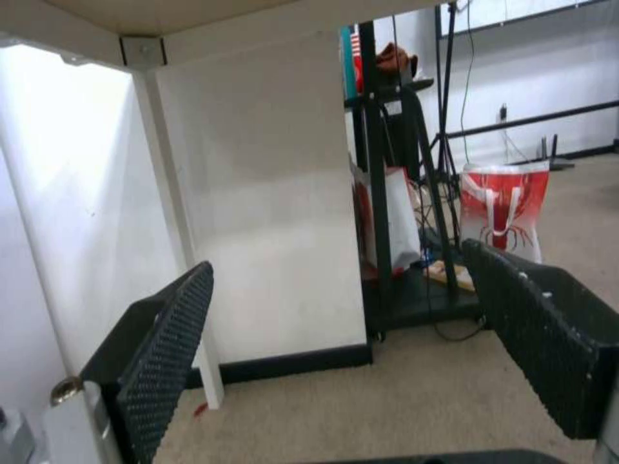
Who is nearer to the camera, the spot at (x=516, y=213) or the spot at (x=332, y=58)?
The spot at (x=332, y=58).

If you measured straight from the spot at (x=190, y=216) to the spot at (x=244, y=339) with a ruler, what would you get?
312 millimetres.

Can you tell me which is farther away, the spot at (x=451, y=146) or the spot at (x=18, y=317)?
The spot at (x=451, y=146).

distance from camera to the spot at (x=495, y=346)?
896 millimetres.

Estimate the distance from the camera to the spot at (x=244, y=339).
941 millimetres.

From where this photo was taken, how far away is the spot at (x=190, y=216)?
870 millimetres.

